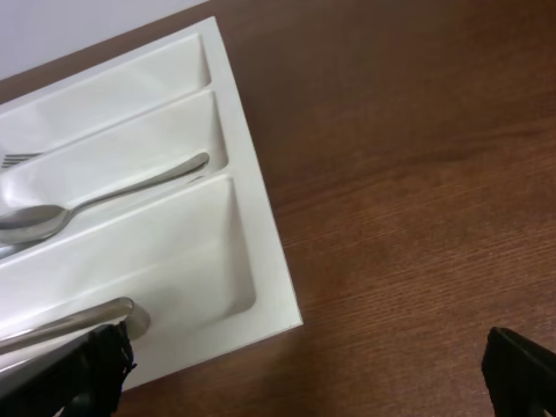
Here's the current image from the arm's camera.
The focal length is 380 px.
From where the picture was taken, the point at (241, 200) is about 0.213 meters away.
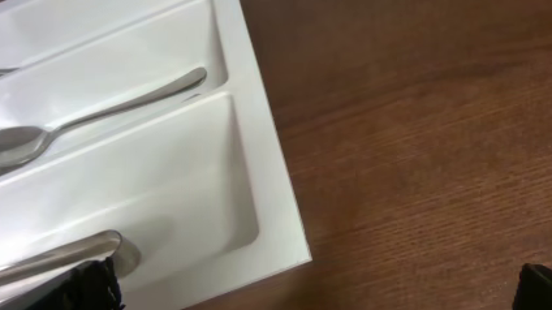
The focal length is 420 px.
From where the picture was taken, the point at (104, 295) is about 0.099 meters away.
